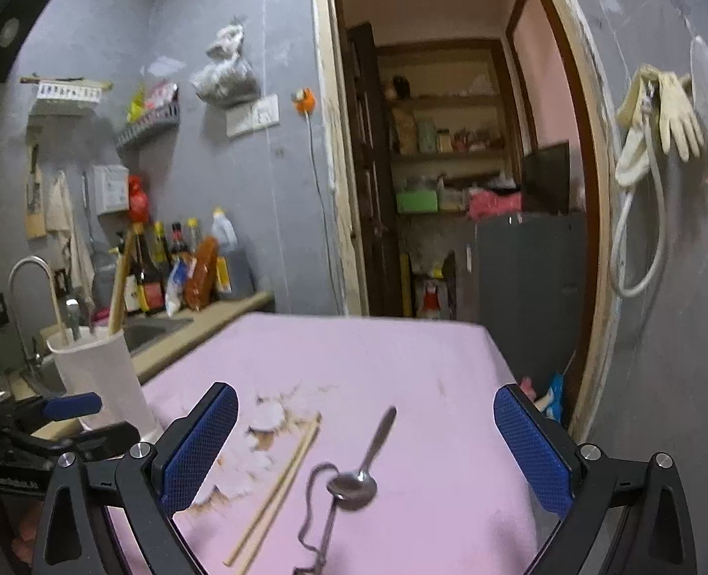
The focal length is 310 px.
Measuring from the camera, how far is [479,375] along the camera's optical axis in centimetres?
33.5

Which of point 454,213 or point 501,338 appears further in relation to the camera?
point 454,213

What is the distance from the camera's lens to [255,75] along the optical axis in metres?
0.699

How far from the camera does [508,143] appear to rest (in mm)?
1633

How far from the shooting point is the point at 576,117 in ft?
2.006

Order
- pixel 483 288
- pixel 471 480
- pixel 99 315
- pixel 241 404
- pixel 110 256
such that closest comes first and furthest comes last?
pixel 471 480, pixel 241 404, pixel 99 315, pixel 110 256, pixel 483 288

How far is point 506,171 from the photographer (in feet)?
5.614

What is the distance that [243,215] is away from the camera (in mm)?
821

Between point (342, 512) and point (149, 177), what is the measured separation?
3.807ft

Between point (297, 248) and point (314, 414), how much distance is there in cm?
56.6

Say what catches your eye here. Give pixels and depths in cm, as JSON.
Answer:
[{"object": "chopsticks", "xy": [275, 493], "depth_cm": 20.1}]

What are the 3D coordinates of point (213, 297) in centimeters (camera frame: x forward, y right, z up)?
(80.5, -39.5, -2.6)

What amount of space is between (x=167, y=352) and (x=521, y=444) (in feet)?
1.902

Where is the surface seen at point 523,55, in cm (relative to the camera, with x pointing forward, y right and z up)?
(118.5, 95.5, 134.8)

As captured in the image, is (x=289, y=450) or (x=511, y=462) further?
(x=289, y=450)

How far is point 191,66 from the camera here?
735mm

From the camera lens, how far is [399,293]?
162.6cm

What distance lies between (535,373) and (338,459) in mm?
1151
